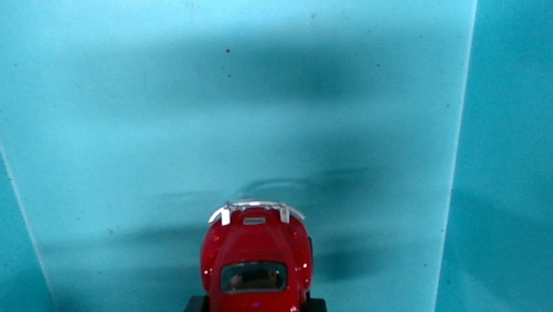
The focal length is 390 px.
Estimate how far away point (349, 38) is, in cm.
17.3
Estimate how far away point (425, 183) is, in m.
0.205
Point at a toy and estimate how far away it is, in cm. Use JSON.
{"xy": [257, 266], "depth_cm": 14.1}
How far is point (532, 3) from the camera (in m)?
0.143
